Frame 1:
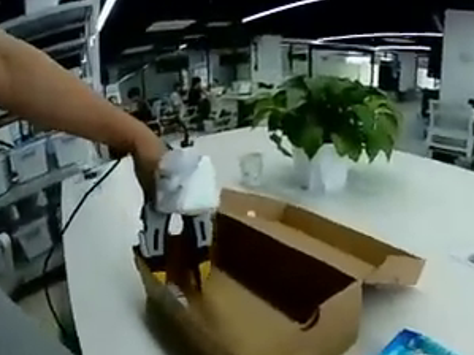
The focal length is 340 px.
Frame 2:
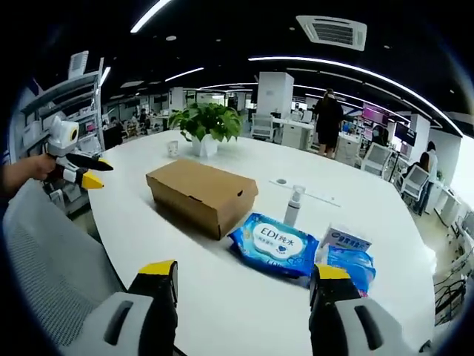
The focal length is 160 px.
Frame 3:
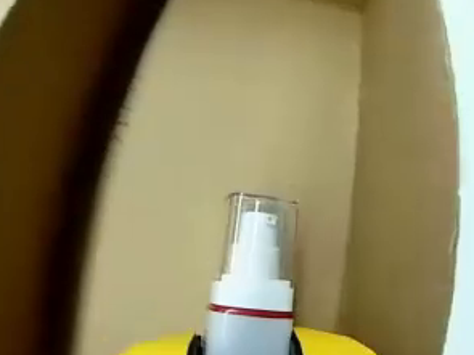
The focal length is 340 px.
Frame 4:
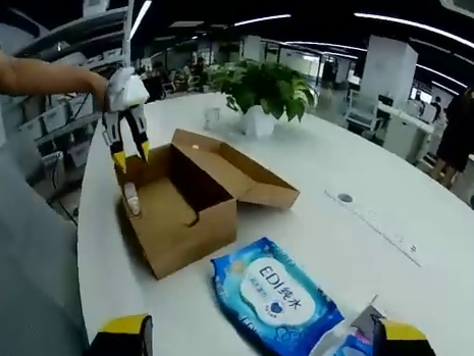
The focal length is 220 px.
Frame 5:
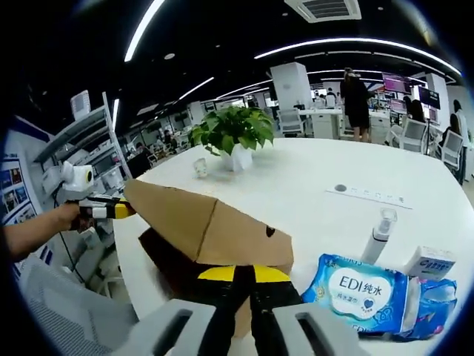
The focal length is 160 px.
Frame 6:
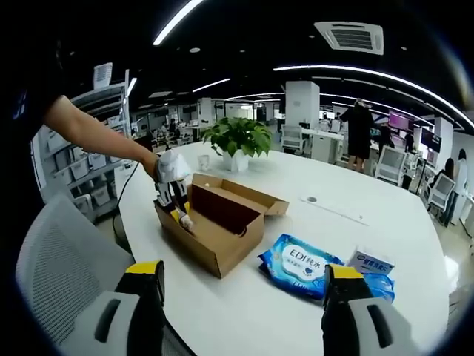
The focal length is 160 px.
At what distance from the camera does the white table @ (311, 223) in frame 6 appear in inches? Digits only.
17.9

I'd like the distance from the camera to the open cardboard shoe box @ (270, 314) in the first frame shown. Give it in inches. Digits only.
16.1

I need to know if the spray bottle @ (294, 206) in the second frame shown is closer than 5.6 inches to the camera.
No

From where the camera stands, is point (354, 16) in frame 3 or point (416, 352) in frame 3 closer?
point (416, 352) in frame 3

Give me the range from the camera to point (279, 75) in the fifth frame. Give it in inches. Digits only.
169.3

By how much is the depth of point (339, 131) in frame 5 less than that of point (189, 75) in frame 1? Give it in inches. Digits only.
146.9

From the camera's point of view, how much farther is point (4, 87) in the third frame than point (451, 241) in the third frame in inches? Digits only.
1.1

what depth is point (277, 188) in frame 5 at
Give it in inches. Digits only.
20.0

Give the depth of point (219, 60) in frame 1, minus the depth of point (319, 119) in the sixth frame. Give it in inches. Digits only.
52.1

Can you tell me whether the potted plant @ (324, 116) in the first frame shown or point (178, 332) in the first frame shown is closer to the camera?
point (178, 332) in the first frame shown

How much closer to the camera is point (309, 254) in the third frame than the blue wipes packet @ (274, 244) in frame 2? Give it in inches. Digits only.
5.2

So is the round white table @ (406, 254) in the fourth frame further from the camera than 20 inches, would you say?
No

